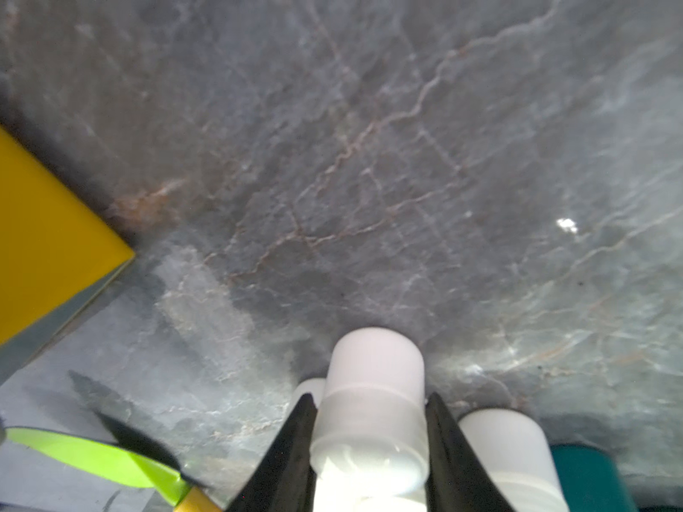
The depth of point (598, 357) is 8.3 cm.
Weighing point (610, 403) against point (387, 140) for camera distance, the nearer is point (387, 140).
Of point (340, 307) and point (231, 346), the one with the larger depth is point (231, 346).
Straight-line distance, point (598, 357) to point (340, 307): 8.2 cm.
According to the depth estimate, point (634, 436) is 9.6 cm from the camera.
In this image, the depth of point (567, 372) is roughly 8.9 cm.
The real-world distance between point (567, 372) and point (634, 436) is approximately 4.1 cm.
